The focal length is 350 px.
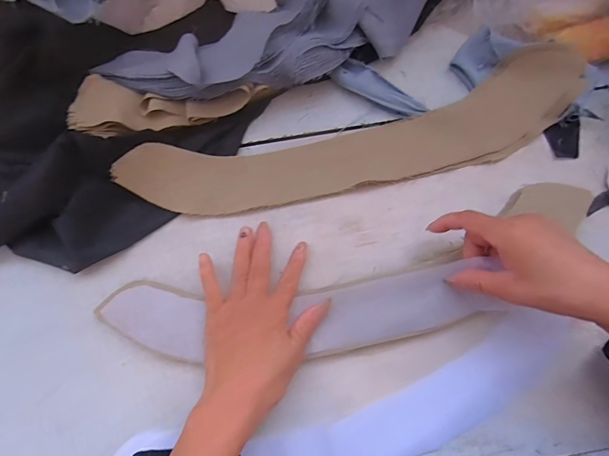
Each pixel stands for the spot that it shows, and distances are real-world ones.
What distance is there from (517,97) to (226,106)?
0.309 metres

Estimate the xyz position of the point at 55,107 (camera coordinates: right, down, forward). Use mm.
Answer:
(-250, -121, 355)

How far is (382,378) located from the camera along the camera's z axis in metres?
0.314

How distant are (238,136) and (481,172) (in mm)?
259

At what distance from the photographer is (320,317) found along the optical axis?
12.30 inches

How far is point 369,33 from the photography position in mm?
363

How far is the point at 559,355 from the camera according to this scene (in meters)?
0.320

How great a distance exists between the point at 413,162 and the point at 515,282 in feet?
0.515

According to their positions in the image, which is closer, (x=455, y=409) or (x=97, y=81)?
(x=455, y=409)

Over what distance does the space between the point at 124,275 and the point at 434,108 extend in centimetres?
36.6

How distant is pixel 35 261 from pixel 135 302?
0.389 feet

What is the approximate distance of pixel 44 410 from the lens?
0.323 metres

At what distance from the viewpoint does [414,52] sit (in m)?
0.398

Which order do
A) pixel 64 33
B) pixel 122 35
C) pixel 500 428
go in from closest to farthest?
pixel 500 428
pixel 64 33
pixel 122 35

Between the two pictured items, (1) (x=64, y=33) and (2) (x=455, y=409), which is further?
(1) (x=64, y=33)

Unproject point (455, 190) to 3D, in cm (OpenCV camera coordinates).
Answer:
(15.7, -3.9, 36.0)

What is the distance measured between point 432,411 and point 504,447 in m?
0.066

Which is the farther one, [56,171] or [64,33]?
[64,33]

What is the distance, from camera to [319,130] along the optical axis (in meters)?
0.381

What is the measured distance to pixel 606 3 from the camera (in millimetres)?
345

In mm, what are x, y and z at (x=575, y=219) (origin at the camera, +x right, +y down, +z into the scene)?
(265, -8, 338)

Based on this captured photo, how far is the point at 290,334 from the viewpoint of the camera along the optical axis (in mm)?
304

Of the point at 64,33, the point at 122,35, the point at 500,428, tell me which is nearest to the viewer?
the point at 500,428
